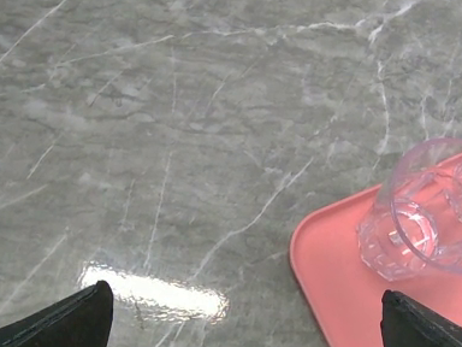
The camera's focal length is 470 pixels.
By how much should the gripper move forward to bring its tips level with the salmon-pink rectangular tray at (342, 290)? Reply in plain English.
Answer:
The gripper's remaining advance to be level with the salmon-pink rectangular tray at (342, 290) is 11.3 centimetres.
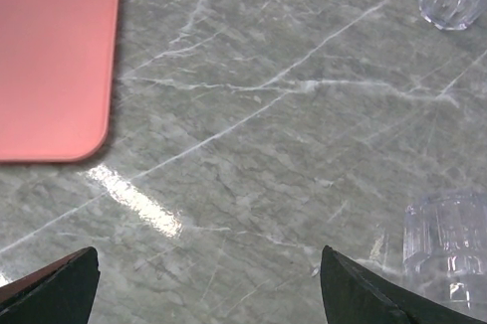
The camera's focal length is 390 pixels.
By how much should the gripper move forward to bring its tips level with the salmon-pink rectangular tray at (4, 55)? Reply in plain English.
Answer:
The gripper's remaining advance to be level with the salmon-pink rectangular tray at (4, 55) is 28.7 centimetres.
